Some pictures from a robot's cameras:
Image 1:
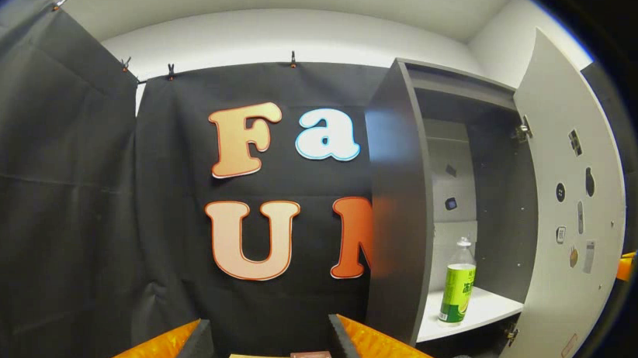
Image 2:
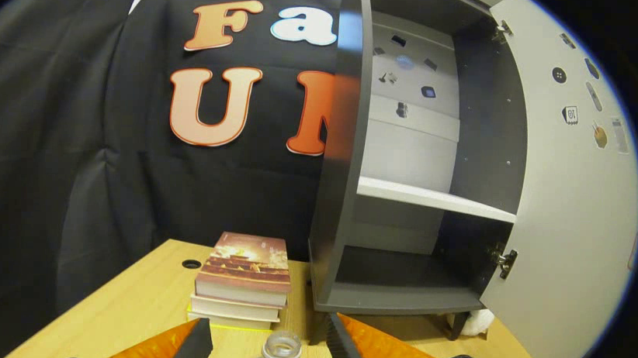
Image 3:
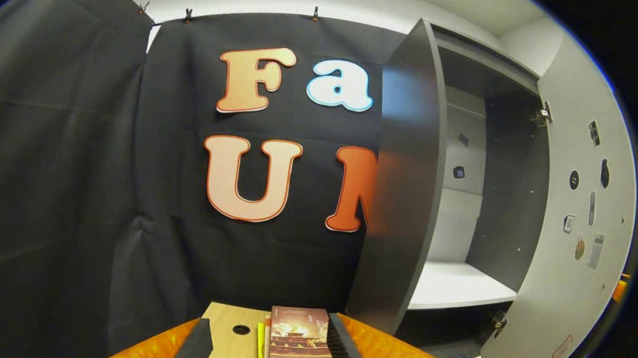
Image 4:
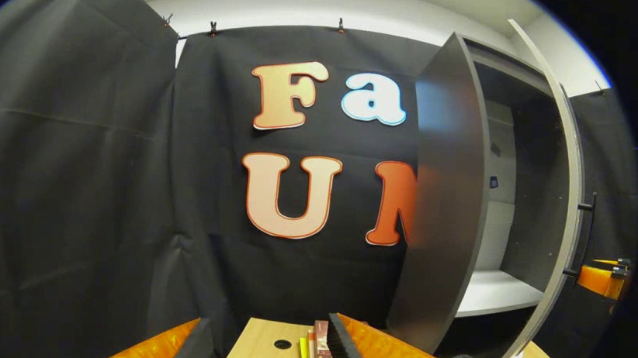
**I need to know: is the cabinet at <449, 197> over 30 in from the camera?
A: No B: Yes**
A

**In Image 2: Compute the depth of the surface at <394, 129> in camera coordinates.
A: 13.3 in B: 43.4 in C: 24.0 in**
C

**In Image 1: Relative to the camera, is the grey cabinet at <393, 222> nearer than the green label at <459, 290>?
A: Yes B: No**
B

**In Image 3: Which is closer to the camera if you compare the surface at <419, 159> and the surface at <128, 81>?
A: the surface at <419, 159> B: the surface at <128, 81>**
A

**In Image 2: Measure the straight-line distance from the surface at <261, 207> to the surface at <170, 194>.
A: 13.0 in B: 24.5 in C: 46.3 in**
A

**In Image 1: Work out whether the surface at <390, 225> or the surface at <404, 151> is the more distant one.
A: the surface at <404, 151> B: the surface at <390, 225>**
B

